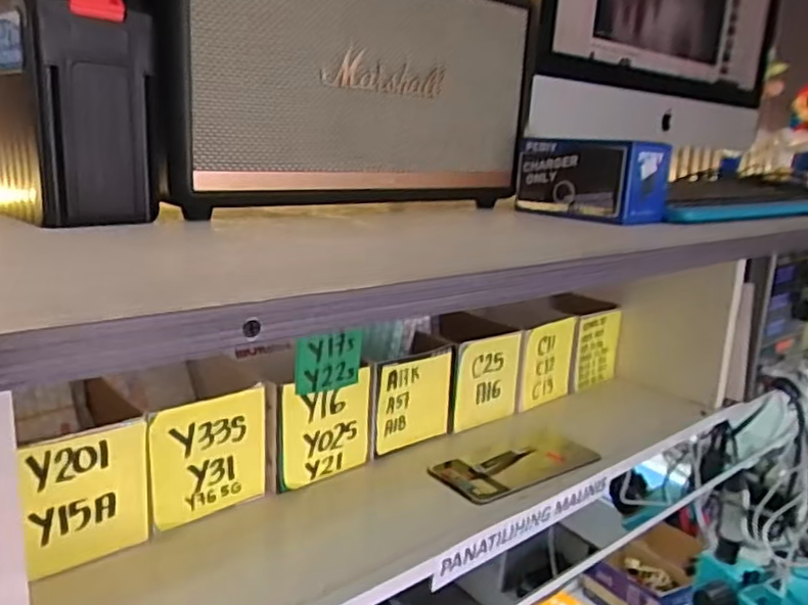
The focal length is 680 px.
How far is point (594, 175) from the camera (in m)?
0.578
